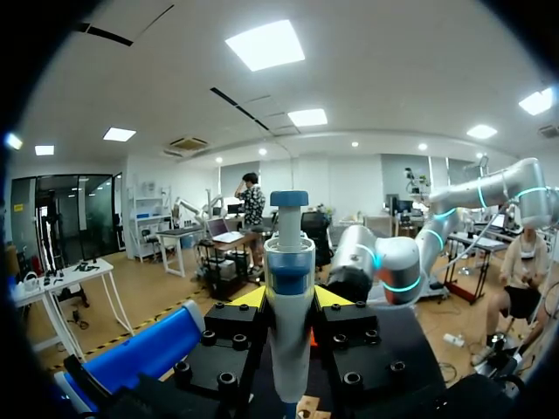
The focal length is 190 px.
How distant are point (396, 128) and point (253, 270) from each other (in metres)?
3.855

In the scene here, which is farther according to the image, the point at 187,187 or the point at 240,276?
the point at 187,187

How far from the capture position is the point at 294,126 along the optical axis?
10.826 ft

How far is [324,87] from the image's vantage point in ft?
6.286

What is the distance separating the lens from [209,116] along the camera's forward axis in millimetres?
2477

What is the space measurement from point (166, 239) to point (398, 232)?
233.68 inches

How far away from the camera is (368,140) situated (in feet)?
11.999

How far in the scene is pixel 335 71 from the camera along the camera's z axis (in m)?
1.534

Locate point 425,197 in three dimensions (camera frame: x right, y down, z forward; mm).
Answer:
(1687, -252, 1817)

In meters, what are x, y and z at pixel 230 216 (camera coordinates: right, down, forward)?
(-1.805, -0.039, 5.551)

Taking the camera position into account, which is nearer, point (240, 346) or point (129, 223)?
point (240, 346)

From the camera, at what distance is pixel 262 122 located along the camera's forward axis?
3.045m

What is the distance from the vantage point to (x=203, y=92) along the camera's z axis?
175.0 centimetres

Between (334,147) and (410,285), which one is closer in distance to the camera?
(410,285)

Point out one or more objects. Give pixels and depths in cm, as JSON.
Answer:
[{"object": "pipette", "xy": [288, 263], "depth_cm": 9.1}]

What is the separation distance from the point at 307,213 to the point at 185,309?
11.161 feet

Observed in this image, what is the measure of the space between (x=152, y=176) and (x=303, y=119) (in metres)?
3.970

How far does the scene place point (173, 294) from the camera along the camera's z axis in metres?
2.037
